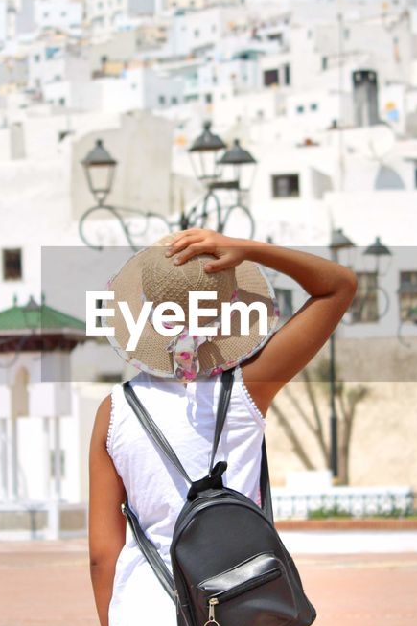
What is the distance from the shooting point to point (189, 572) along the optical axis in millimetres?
3969

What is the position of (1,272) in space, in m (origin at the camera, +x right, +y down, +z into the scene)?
(-5.85, -1.14, 53.22)

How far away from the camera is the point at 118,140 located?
56.5m

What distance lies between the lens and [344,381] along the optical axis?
147 ft

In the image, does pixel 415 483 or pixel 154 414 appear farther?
pixel 415 483

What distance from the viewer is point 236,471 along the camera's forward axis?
4225 millimetres

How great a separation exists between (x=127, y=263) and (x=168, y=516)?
0.60m

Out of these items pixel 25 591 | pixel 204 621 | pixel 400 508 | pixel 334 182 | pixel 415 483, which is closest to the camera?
pixel 204 621

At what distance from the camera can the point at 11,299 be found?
173 feet

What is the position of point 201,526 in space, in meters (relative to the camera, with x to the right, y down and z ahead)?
(-0.01, 0.45, 4.00)

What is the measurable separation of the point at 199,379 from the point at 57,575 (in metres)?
18.2

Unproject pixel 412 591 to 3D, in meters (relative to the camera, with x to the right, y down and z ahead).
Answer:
(2.02, 2.75, 18.69)

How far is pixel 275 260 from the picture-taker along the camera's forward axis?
14.4ft

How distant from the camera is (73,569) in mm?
23434

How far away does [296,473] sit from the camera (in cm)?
3505

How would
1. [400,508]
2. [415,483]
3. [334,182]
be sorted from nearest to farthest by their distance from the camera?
[400,508] → [415,483] → [334,182]

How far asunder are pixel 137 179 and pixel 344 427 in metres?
15.5

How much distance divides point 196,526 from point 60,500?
3074cm

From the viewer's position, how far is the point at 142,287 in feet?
14.1

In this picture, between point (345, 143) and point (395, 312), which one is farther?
point (345, 143)

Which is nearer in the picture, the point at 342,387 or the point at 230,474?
the point at 230,474

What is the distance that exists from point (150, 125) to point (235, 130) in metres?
15.3

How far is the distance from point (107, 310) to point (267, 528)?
66 centimetres
